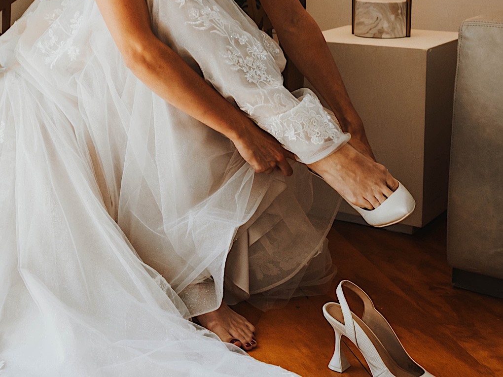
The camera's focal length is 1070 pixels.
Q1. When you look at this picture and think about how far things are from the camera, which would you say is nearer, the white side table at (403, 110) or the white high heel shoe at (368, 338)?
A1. white high heel shoe

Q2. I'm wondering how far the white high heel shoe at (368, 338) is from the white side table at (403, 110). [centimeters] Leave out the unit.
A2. 65.7

